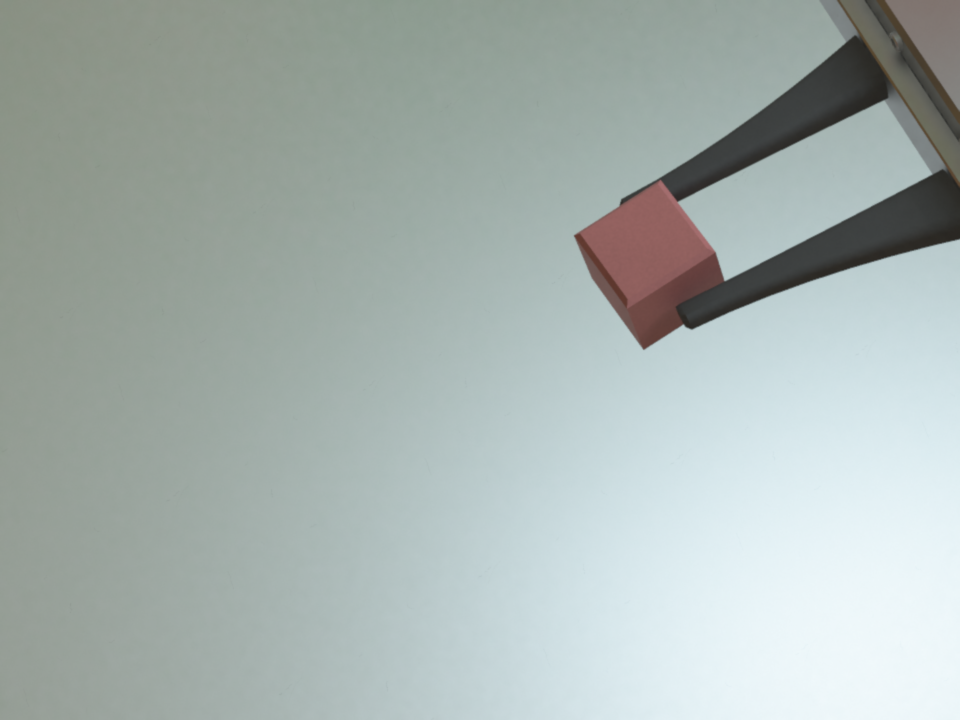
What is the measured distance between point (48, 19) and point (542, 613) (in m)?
0.59

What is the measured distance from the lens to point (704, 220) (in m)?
1.66

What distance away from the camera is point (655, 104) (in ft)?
5.54

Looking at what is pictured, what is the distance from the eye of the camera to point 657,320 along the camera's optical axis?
533mm

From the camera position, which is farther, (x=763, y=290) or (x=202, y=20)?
(x=202, y=20)

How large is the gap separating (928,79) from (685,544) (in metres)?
1.07

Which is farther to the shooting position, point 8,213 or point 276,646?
point 8,213

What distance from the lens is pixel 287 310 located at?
64.09 inches

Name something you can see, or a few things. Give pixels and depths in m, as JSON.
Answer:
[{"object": "block", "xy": [649, 262], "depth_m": 0.524}]

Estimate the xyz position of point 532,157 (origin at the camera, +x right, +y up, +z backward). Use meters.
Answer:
(0.039, 0.151, -1.671)

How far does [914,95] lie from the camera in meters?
0.53

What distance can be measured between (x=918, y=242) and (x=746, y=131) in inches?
2.03

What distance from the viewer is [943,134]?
52.4 cm

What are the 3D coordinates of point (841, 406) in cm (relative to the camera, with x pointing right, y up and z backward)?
(26.0, -3.3, -161.3)

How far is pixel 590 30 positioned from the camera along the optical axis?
5.598ft

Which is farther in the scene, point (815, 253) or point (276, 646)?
point (276, 646)

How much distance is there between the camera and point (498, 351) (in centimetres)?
162.1

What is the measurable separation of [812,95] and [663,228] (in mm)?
52
